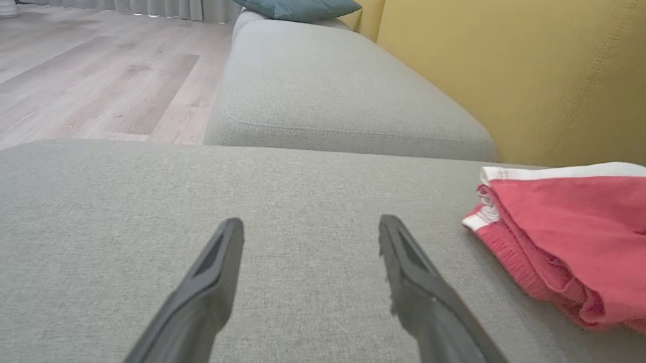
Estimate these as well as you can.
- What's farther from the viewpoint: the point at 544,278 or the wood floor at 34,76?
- The wood floor at 34,76.
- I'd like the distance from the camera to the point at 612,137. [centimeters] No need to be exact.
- The depth is 61 centimeters.
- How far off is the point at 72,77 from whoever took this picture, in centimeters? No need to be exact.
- It's 154 centimeters away.
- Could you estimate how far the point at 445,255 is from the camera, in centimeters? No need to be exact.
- Estimated at 27 centimeters.
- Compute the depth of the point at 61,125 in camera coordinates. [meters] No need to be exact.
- It's 1.15 meters away.
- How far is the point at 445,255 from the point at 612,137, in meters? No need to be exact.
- They're about 0.55 meters apart.
